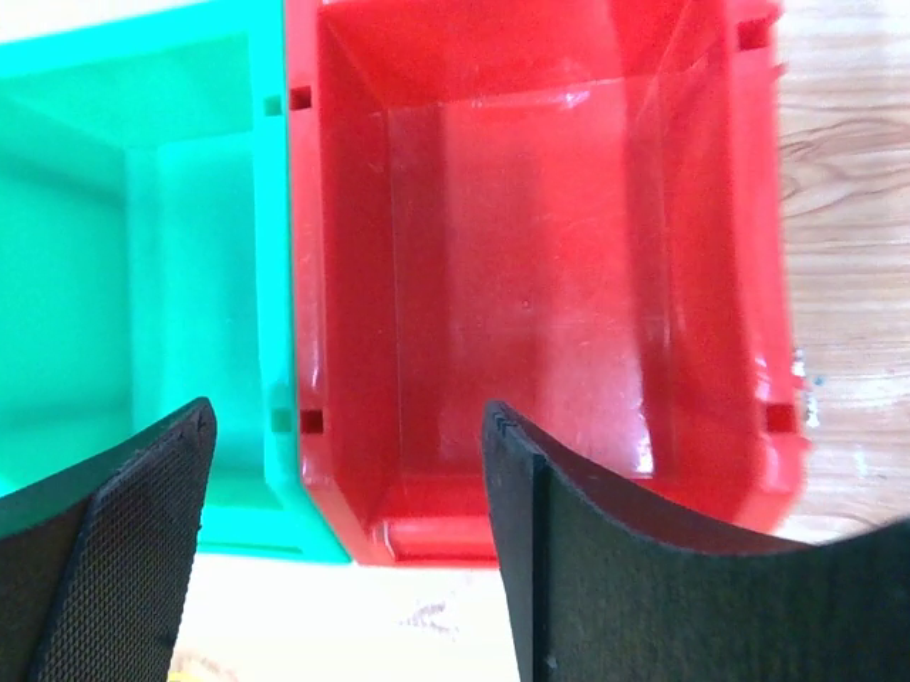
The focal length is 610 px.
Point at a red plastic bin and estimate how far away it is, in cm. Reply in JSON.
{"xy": [536, 135], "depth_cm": 22.6}
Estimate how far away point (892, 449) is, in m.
0.20
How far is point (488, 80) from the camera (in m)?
0.22
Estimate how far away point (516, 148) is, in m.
0.23
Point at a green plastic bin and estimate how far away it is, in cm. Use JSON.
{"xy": [125, 219], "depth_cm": 27.0}
